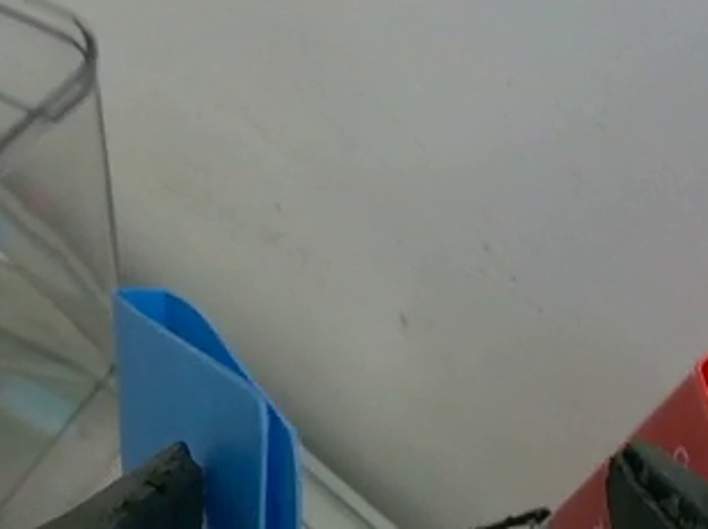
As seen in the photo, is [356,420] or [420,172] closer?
[420,172]

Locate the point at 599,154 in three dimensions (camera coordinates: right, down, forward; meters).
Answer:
(0.098, -0.044, 0.358)

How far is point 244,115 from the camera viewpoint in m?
0.510

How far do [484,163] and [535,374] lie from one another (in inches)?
4.48

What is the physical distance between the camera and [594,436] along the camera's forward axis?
43.7cm

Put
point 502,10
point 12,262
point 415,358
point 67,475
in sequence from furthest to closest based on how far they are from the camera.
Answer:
point 415,358 → point 67,475 → point 502,10 → point 12,262

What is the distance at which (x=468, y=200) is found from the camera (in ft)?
1.380

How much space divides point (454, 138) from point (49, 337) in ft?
0.630

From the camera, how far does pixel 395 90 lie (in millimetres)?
420

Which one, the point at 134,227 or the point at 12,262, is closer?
the point at 12,262

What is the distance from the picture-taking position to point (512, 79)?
1.215ft

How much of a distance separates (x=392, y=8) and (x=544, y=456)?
0.241m

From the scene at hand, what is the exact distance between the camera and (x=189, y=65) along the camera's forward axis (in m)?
0.525

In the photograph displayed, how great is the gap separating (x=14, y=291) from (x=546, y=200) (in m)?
0.215

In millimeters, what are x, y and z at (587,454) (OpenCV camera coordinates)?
(119, 97, 446)

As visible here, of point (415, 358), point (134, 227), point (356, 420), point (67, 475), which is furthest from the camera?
point (134, 227)

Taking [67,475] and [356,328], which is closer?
[67,475]

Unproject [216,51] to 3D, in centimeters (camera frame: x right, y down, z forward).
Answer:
(-7.3, -11.4, 49.8)

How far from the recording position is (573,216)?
0.381 meters

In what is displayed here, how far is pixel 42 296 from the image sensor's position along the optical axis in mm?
342

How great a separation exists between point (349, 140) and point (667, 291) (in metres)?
0.178

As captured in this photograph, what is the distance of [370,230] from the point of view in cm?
48.3

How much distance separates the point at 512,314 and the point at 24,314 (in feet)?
0.729
